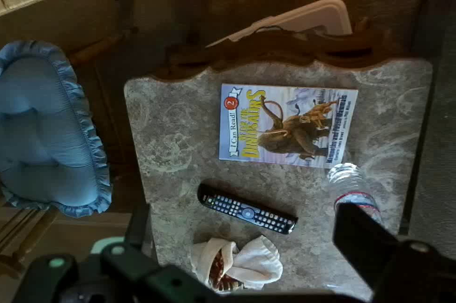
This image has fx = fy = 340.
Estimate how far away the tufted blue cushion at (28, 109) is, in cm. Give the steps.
True size ≈ 49.2 cm
Edges: (3, 47), (72, 216)
Size in pixels = √((72 − 3)² + (216 − 47)²) = 183 px
Distance from the camera = focal length × true size ÷ size in pixels = 340 × 49.2 ÷ 183 = 91.4 cm
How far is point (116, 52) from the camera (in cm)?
115.7
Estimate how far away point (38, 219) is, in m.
1.022
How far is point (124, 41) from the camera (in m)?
1.128
